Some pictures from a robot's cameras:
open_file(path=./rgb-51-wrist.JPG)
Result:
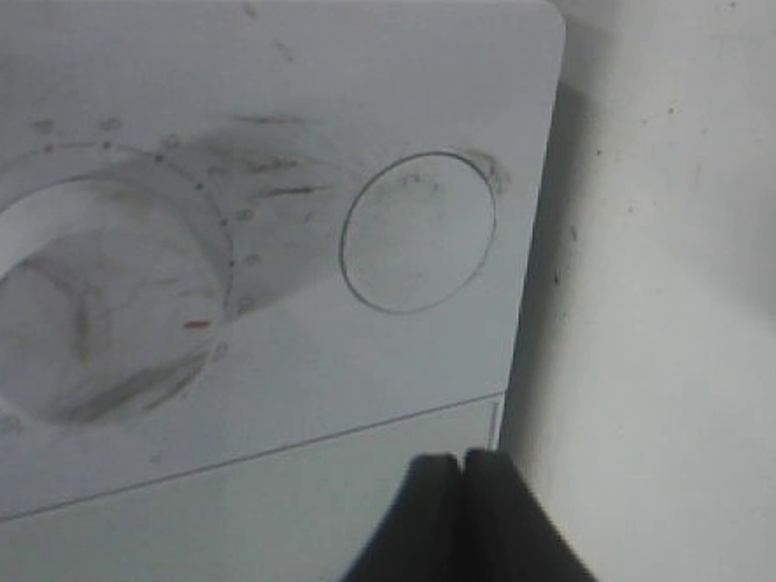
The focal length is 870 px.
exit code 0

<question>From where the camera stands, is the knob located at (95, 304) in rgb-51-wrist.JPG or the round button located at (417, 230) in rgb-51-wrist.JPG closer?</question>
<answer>The knob</answer>
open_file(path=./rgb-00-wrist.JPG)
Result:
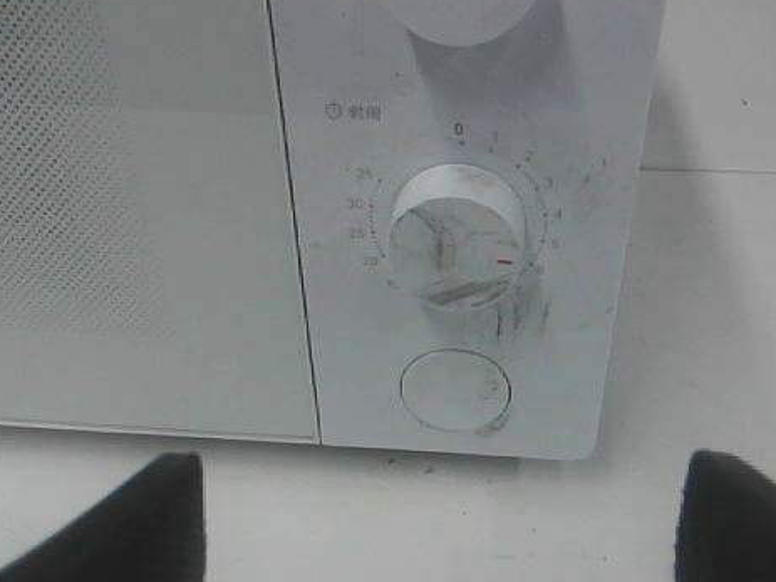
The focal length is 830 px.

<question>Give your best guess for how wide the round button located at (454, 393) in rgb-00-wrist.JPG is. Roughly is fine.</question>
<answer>36 mm</answer>
